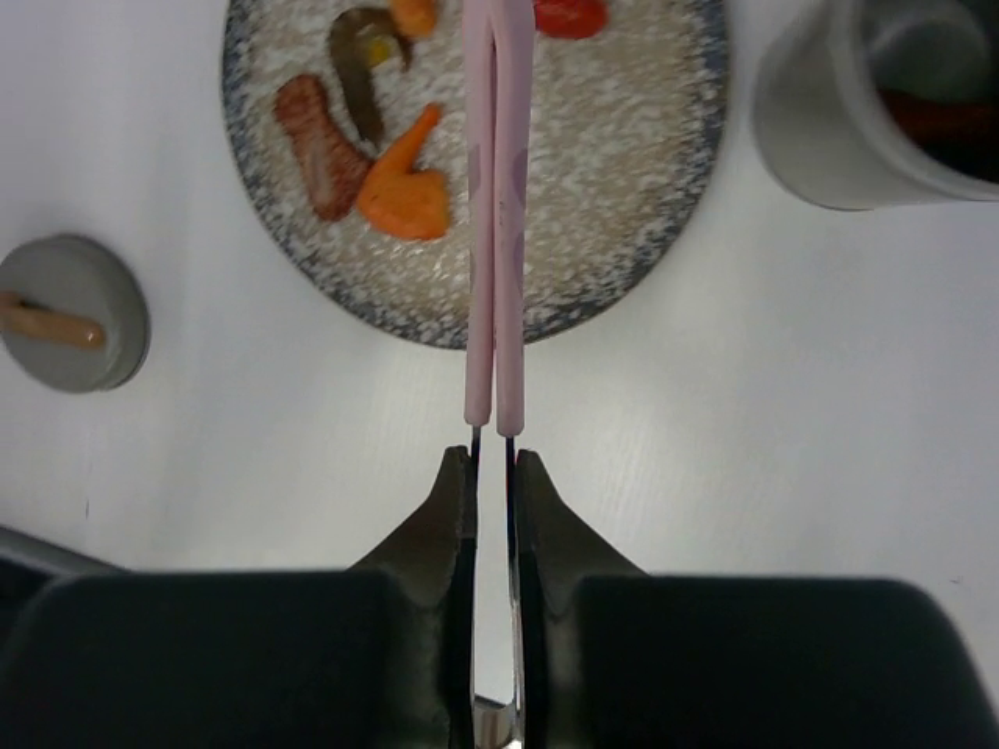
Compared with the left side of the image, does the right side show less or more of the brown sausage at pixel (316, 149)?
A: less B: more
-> A
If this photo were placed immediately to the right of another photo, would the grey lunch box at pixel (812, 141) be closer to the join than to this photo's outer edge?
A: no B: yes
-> A
